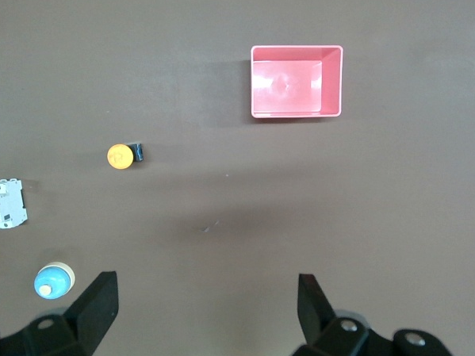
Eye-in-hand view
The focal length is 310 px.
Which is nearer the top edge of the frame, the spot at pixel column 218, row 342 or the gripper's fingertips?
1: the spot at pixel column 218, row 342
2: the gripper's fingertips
2: the gripper's fingertips
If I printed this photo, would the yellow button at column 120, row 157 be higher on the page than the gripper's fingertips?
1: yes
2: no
1: yes
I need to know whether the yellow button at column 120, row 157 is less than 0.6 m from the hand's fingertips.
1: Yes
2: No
1: Yes
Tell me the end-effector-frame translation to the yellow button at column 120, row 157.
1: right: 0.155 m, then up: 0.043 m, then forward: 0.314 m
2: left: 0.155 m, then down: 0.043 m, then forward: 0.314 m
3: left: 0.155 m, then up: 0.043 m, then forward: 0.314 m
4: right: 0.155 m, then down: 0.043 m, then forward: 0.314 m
3: left: 0.155 m, then up: 0.043 m, then forward: 0.314 m
